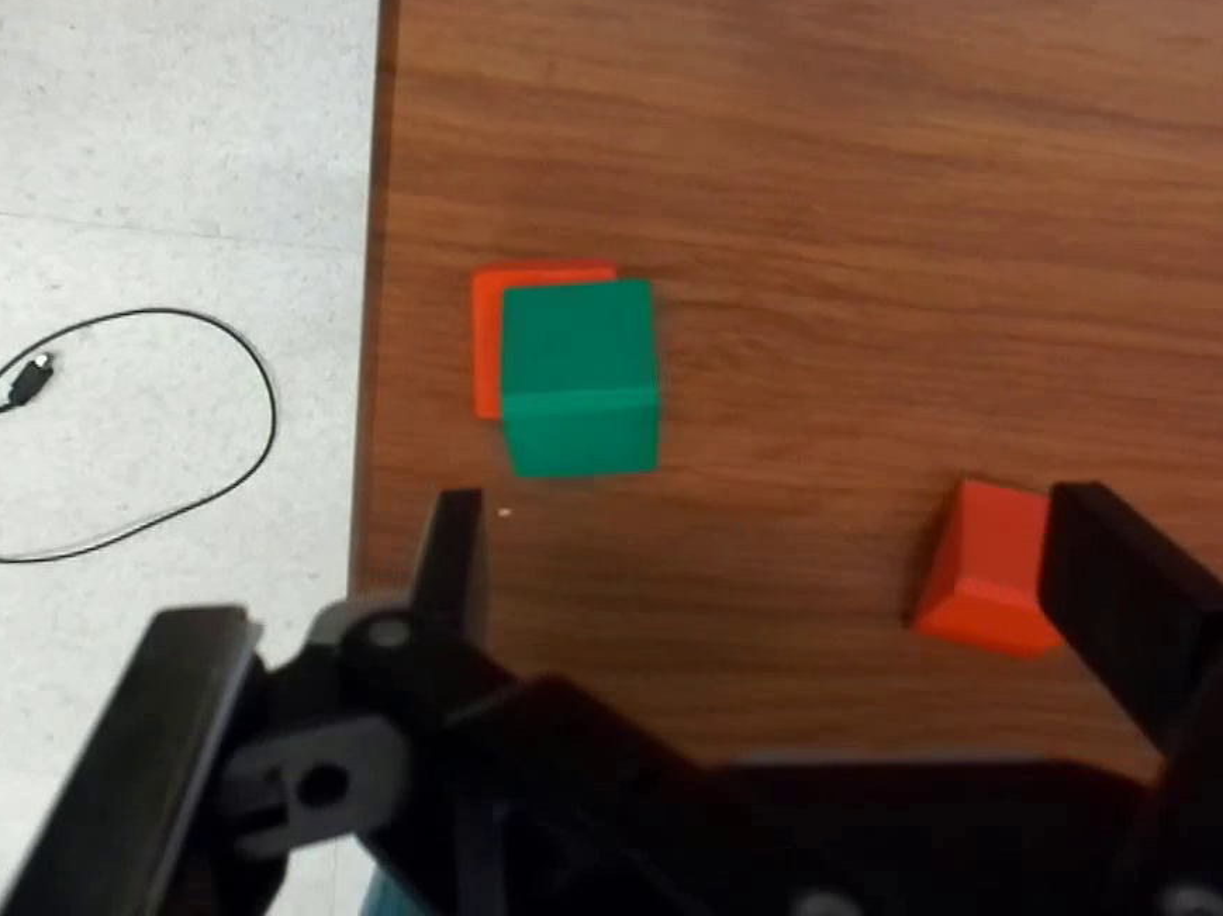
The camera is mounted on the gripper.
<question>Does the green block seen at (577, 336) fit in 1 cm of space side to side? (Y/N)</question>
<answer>N</answer>
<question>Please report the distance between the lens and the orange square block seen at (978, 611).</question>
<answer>about 22.8 cm</answer>
